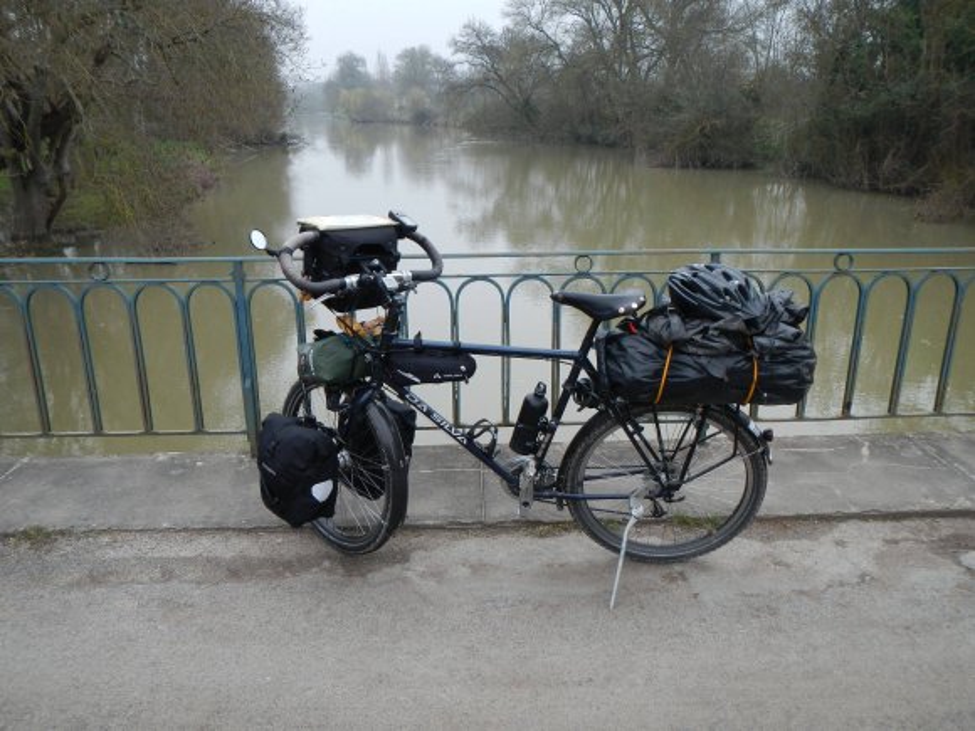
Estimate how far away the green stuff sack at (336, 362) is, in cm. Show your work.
Edges: (298, 358), (367, 358)
True size ≈ 23.1 cm
Size in the image = 367 - 298 = 69 px
Focal length ≈ 830 px
Distance = focal length * true size / size in the image = 830 * 23.1 / 69 = 277.9 cm
